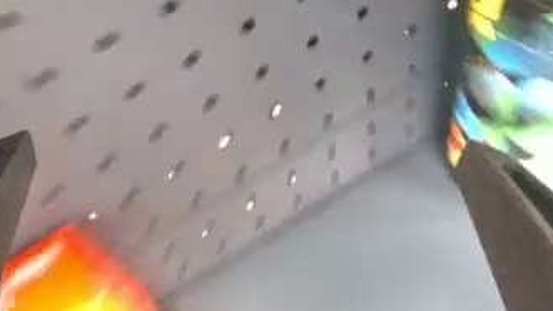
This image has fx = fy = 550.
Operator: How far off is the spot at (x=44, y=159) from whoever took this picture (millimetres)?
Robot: 200 millimetres
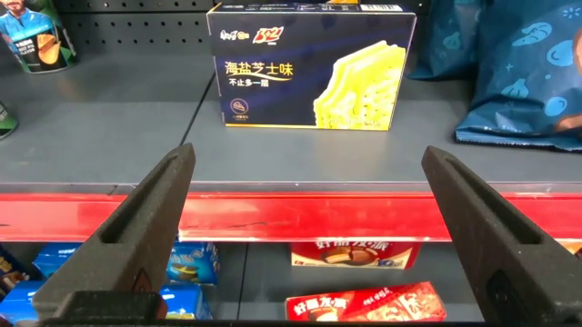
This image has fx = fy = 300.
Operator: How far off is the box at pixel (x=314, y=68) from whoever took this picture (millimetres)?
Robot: 284 millimetres
